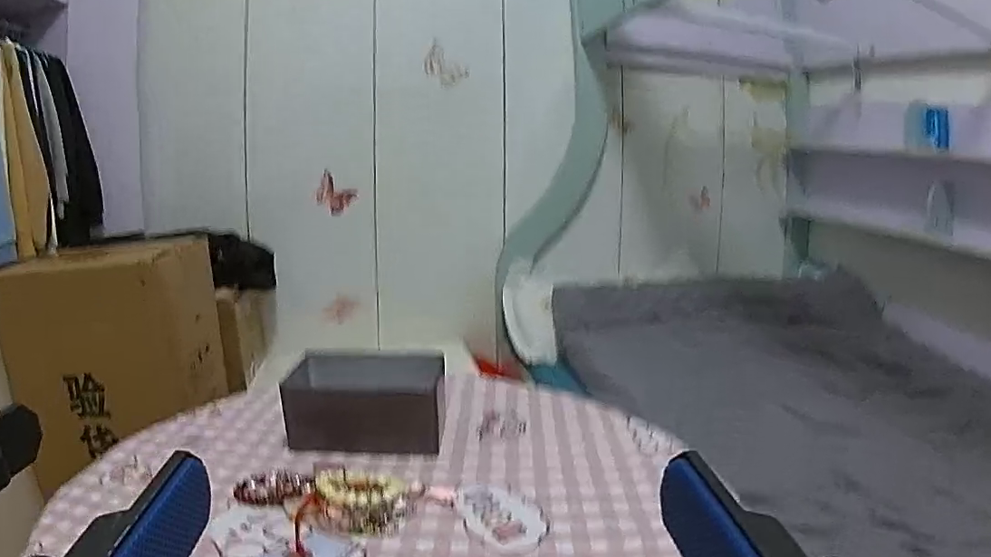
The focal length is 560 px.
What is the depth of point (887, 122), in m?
1.240
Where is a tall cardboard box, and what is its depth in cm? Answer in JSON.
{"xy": [106, 332], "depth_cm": 95.0}
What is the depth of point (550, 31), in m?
1.585
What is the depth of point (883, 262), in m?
1.371
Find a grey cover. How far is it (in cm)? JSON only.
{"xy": [900, 464], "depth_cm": 63.4}
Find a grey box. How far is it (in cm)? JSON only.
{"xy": [347, 402], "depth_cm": 47.3}
